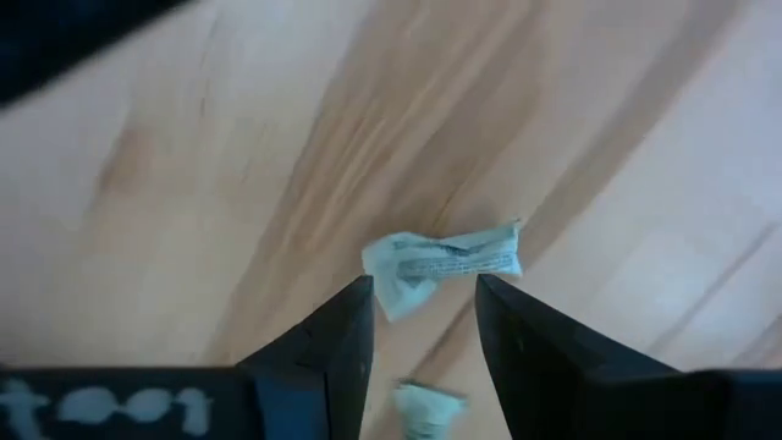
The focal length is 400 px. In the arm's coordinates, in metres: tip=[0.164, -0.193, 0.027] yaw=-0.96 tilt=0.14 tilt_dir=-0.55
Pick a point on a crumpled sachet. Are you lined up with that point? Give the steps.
Crumpled sachet: pixel (442, 259)
Where the gripper would land: (410, 250)
Offset right in the image ≈ 0.012 m
Offset up in the image ≈ -0.004 m
Image right, in the arm's axes = (cos(yaw), sin(yaw)) = (cos(-0.96), sin(-0.96)) = (0.574, -0.819)
Image up, in the arm's axes = (-sin(yaw), cos(yaw)) = (0.819, 0.574)
Move = offset right * image right + offset up * image up = 0.012 * (0.574, -0.819) + (-0.004) * (0.819, 0.574) = (0.004, -0.012) m
Goal = tip + move = (0.164, -0.193) + (0.004, -0.012) = (0.168, -0.205) m
Distance to move = sqrt(0.004^2 + (-0.012)^2) = 0.013 m
Lined up (within 0.02 m)? 0.013 < 0.02, so yes
